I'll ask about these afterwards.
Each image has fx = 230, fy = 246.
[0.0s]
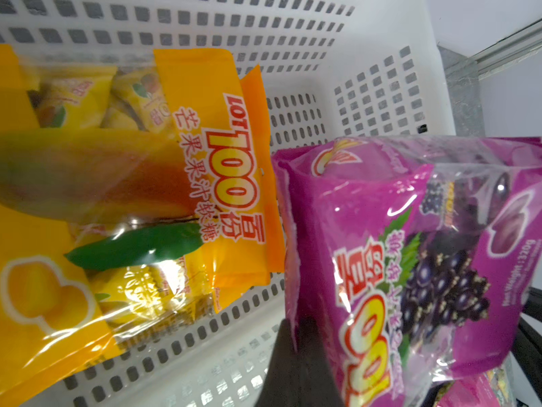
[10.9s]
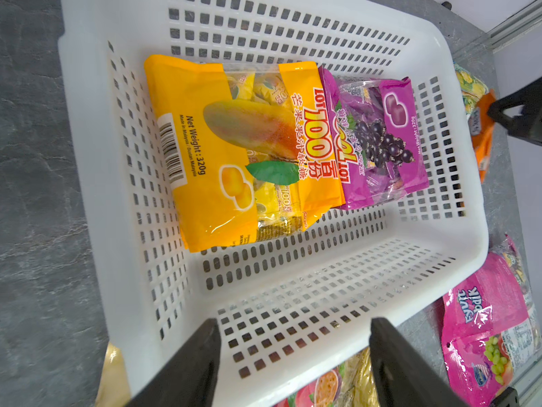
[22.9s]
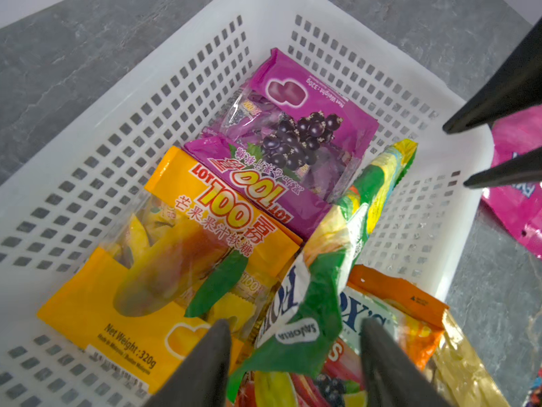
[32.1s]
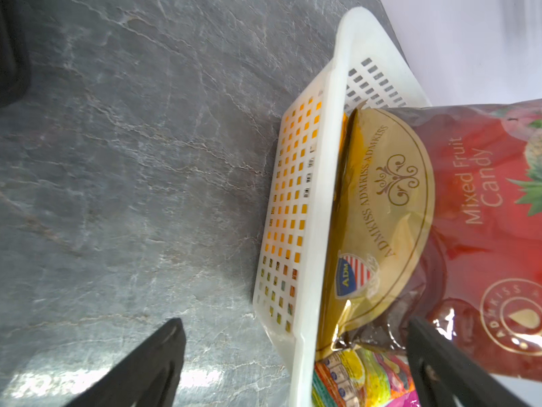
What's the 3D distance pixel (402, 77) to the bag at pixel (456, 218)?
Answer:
0.141m
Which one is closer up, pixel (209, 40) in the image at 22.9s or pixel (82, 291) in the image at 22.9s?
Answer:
Pixel (82, 291) in the image at 22.9s is closer.
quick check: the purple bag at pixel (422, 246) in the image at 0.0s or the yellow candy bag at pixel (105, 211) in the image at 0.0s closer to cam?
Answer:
I'd say the purple bag.
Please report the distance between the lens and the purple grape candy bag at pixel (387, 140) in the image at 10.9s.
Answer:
0.248m from the camera.
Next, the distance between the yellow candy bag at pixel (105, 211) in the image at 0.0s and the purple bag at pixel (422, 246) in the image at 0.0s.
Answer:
It's about 0.146m.
